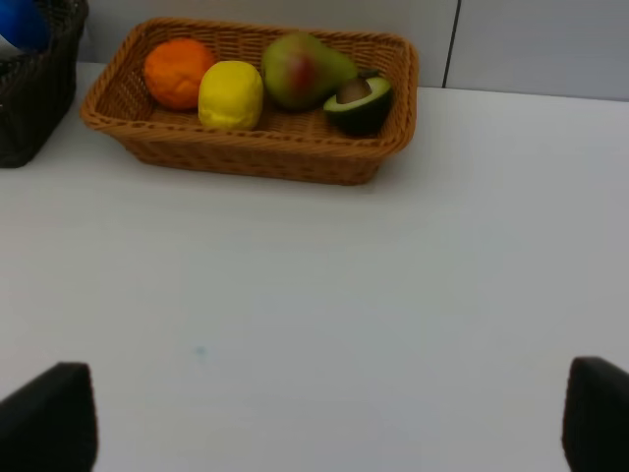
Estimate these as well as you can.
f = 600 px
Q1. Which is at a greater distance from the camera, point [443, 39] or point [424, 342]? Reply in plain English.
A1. point [443, 39]

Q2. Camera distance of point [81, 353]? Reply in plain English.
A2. About 0.439 m.

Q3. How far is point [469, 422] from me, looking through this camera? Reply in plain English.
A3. It's roughly 0.407 m from the lens.

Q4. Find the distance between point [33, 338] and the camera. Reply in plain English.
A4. Its depth is about 0.447 m.

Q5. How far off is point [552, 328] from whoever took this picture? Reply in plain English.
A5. Point [552, 328] sits about 0.459 m away.

